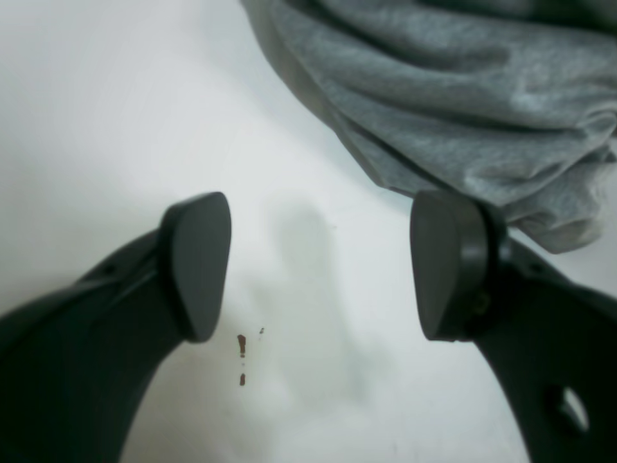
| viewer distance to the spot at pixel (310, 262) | 0.185 metres |
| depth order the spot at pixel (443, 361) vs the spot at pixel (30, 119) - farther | the spot at pixel (30, 119) |
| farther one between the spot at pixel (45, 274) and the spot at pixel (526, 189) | the spot at pixel (45, 274) |
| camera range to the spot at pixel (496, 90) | 0.151 metres |
